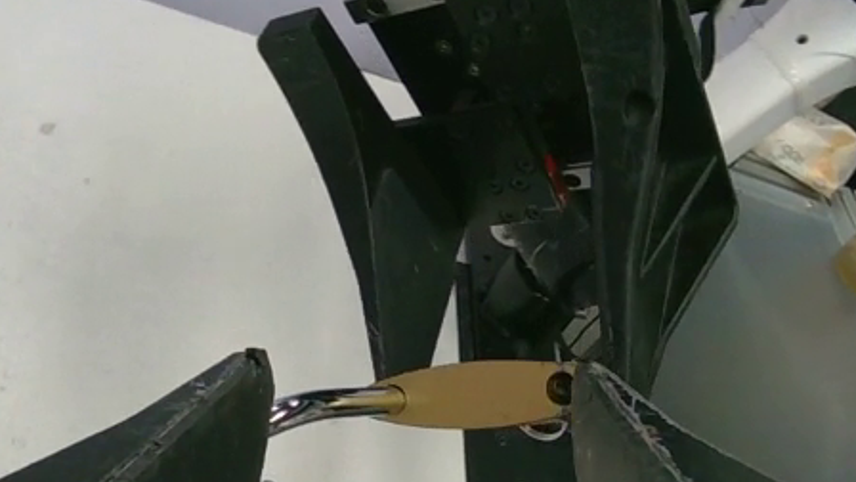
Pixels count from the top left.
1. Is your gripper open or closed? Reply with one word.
Open
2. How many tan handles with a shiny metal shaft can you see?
Just one.
3. Before grasping the spot @ (482, 393), does the gripper need to go left? True or false?
False.
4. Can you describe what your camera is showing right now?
Dark gripper fingers reach in from the bottom corners, with a tan-handled utensil with a shiny metal shaft between them. Behind it is a black mechanical assembly with long, scuffed, curved fingers, which looks like another robot gripper. There is a pale surface on the left, and on the right a white arm-like part, a crumpled packet and a greyish surface.
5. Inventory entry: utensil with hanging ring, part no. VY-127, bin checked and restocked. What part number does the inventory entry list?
VY-127
